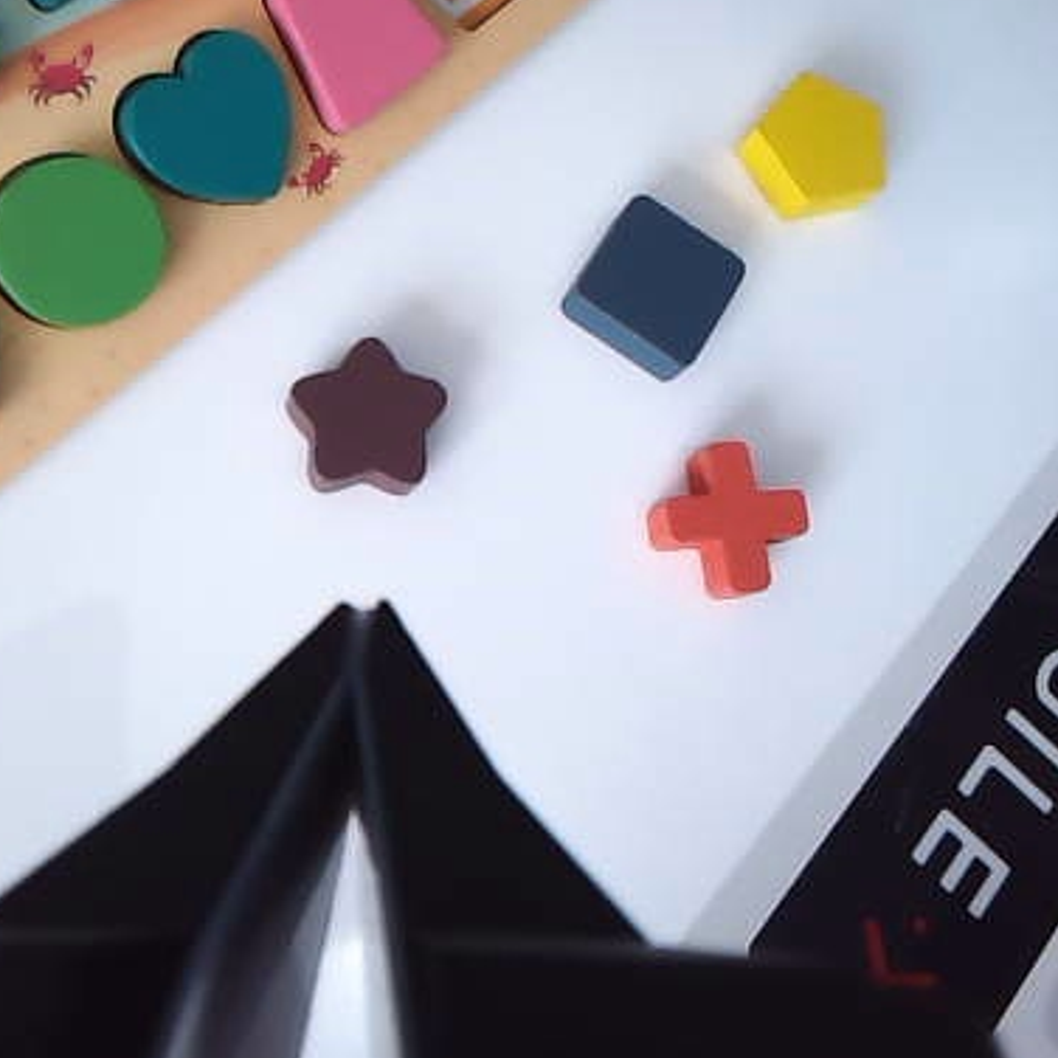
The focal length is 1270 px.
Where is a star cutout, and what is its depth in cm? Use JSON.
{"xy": [367, 412], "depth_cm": 26.4}
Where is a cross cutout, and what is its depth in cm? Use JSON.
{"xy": [730, 519], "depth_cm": 27.5}
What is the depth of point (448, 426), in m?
0.276
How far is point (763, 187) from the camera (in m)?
0.311
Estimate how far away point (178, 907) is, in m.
0.068
